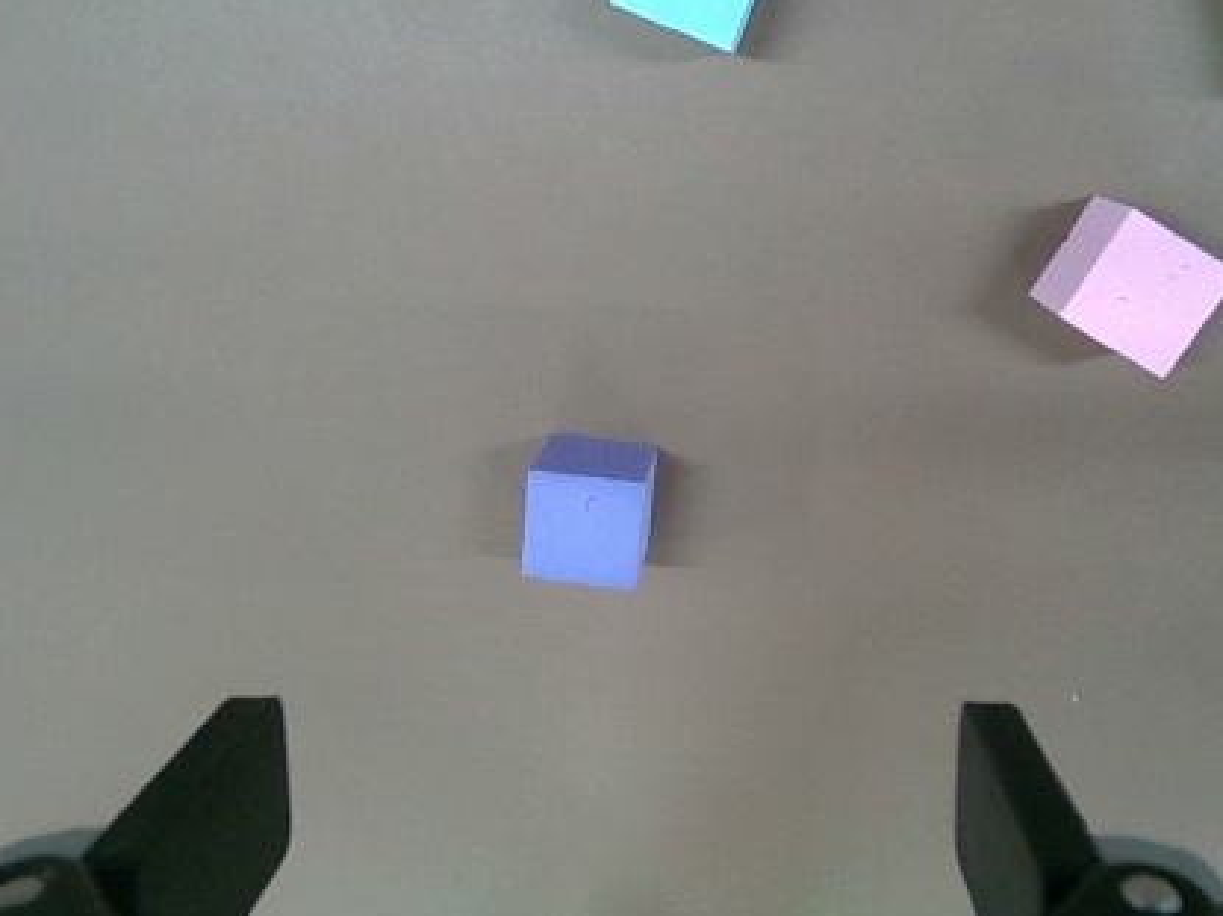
Moving the pink block at pixel <1127, 281> which way, left or right, would make it more off-centre in the picture? Answer: Right.
Swinging the camera to the left, is the pink block at pixel <1127, 281> lost from view later or earlier than the middle of the current shot? Answer: Earlier.
